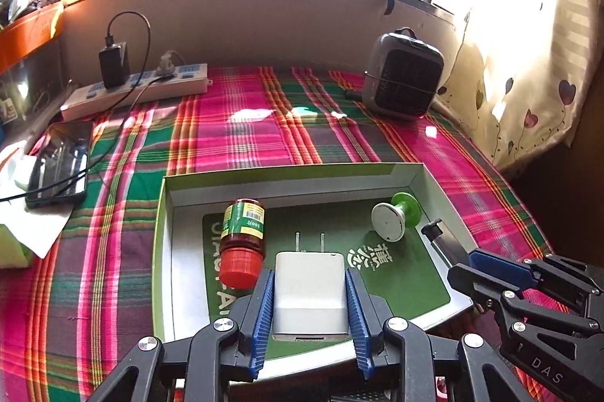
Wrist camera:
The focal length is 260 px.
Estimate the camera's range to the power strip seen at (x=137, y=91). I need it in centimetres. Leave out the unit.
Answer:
28.4
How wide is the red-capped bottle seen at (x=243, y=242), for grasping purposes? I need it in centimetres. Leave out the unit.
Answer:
2.9
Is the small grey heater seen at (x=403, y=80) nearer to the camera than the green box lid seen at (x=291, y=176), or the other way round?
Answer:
green box lid
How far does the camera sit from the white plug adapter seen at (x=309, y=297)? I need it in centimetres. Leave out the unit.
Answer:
10.5
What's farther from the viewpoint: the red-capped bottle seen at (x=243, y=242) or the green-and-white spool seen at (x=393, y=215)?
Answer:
green-and-white spool
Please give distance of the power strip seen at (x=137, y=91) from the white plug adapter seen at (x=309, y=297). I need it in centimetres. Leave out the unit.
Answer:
37.0
